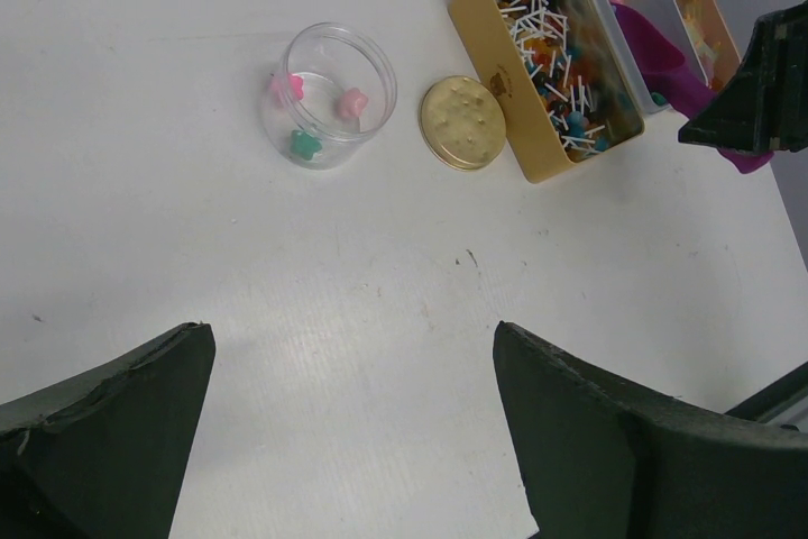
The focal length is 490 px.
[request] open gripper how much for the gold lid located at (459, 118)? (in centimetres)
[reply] Around 8.2 centimetres
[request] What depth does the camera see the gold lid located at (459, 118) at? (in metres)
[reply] Around 0.419 metres
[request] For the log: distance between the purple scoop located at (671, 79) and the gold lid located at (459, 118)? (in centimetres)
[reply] Around 20.4 centimetres
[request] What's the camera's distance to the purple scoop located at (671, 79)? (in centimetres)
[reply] Around 43.9 centimetres
